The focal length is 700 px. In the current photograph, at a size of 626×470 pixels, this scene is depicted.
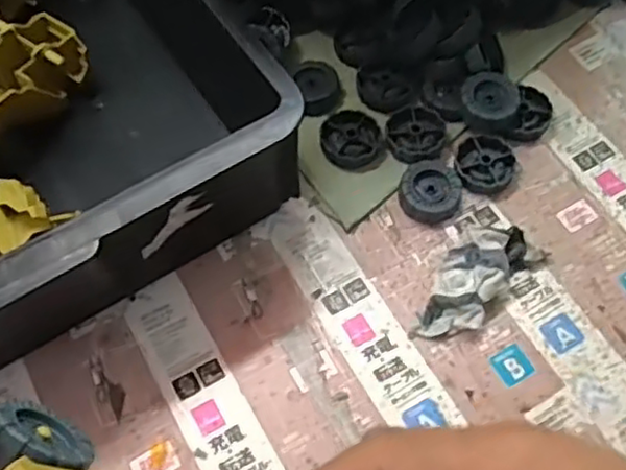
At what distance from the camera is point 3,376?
1.299 feet

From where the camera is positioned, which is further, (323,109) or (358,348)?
(323,109)

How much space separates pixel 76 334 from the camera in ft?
1.328

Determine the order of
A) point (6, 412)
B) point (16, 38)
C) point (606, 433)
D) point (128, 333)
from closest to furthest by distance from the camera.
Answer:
point (6, 412), point (606, 433), point (128, 333), point (16, 38)

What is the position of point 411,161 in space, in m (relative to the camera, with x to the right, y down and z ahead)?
(0.063, -0.047, 0.442)

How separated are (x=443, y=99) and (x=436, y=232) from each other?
93 mm

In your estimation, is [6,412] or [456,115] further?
[456,115]

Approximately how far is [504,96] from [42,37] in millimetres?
303

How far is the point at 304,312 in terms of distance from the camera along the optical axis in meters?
0.408

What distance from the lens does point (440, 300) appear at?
395 millimetres

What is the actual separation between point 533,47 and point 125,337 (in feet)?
1.098

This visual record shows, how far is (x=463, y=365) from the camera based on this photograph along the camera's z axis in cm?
38.8

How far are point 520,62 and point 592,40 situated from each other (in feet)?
0.197

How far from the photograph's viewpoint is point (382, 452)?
0.771 feet

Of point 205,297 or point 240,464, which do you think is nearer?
point 240,464

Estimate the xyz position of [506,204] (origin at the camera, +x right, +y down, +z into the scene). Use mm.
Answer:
(122, -19, 435)

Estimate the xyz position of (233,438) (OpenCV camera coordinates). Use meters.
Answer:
(-0.042, 0.108, 0.375)

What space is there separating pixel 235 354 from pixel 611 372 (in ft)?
0.692

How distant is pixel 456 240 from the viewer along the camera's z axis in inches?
16.68

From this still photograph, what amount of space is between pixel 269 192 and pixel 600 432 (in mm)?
227

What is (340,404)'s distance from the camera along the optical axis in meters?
0.381

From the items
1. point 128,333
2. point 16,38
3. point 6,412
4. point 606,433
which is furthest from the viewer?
point 16,38

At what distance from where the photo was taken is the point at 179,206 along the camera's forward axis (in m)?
0.368
